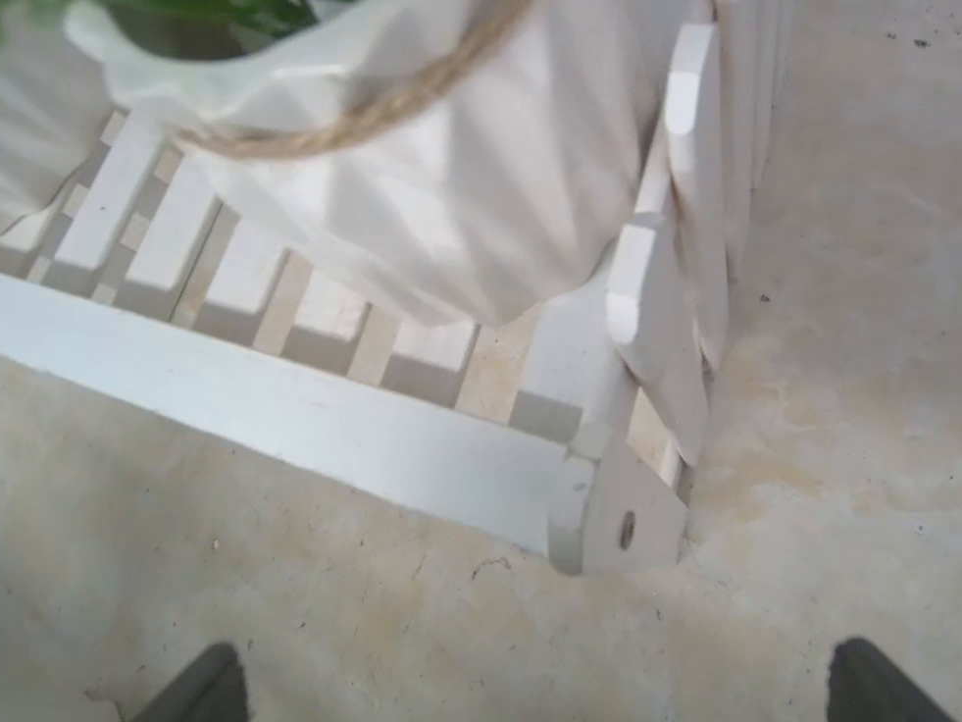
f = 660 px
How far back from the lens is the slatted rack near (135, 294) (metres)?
0.17 meters
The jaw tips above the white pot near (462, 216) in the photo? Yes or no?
no
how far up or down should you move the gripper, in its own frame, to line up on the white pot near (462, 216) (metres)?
0.05 meters up
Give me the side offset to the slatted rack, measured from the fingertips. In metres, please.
0.11 meters left
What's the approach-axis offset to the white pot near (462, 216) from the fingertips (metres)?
0.03 meters
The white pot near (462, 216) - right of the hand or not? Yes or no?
no
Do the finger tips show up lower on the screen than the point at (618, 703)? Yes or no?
no
